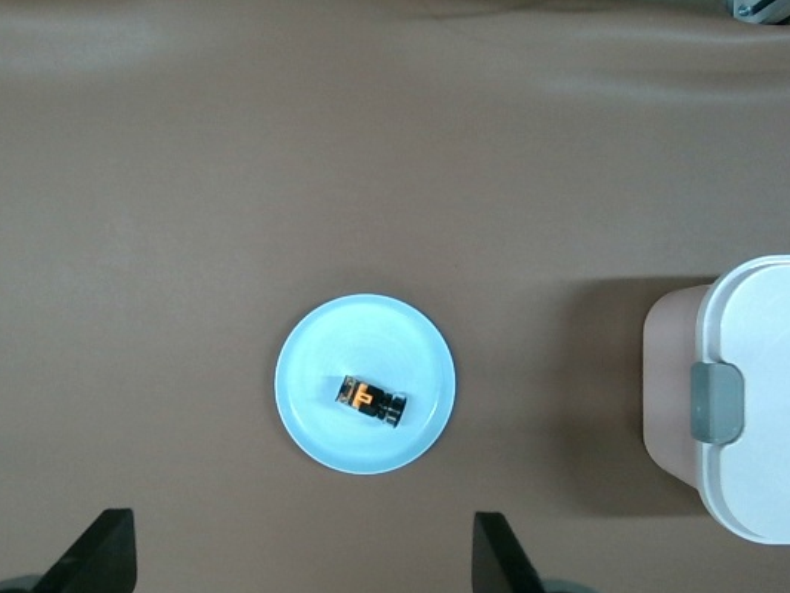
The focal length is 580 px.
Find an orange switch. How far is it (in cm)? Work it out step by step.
Location: (372, 398)
Opposite edges: (339, 389), (402, 412)
Span in the image = √((402 − 339)² + (412 − 389)²) = 67 px
Physical span ≈ 6.6 cm
Distance from the camera = focal length × physical span / span in the image = 580 × 6.6 / 67 = 57.1 cm
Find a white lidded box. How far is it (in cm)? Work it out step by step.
Location: (765, 350)
Opposite edges: (725, 275), (725, 528)
Span in the image = 528 − 275 = 253 px
Physical span ≈ 20.9 cm
Distance from the camera = focal length × physical span / span in the image = 580 × 20.9 / 253 = 47.9 cm
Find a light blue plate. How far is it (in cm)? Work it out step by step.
Location: (313, 366)
Opposite edges: (274, 383), (455, 383)
Span in the image = 455 − 274 = 181 px
Physical span ≈ 18.7 cm
Distance from the camera = focal length × physical span / span in the image = 580 × 18.7 / 181 = 59.9 cm
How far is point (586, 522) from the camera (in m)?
0.62
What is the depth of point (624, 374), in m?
0.62
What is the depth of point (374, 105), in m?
0.61
